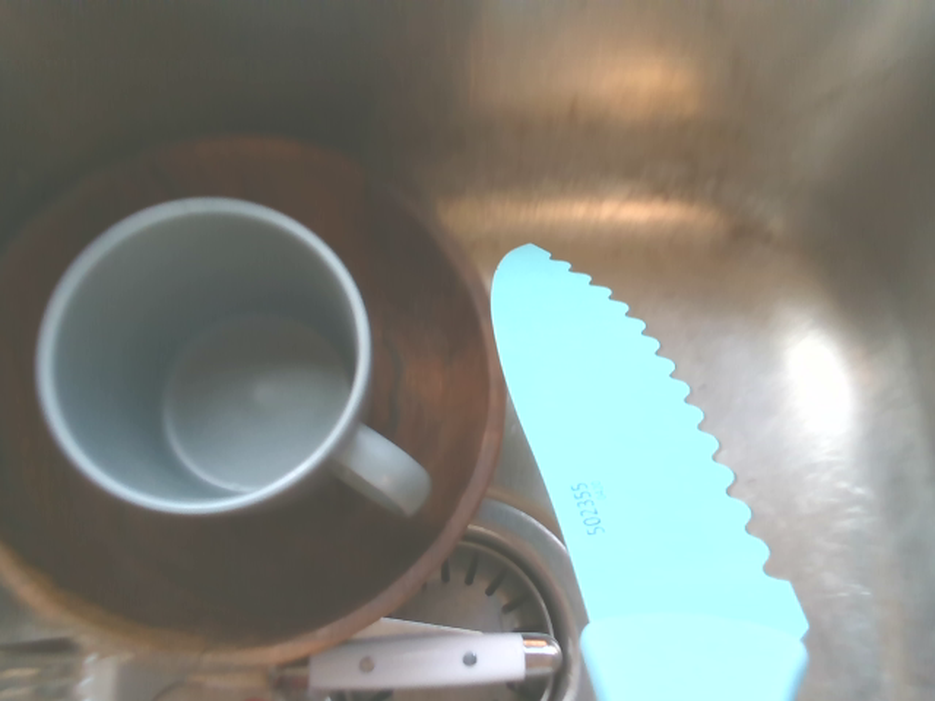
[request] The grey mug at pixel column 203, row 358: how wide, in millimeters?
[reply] My estimate is 93 mm.
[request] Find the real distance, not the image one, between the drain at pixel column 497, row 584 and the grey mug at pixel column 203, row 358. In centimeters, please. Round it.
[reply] It comes to 14 cm.
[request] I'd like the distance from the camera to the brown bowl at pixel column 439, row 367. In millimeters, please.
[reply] Maybe 326 mm.
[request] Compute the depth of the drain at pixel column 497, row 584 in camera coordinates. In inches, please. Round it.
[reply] Depth: 13 in.
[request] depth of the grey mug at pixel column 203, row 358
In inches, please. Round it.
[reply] I'd say 13 in.
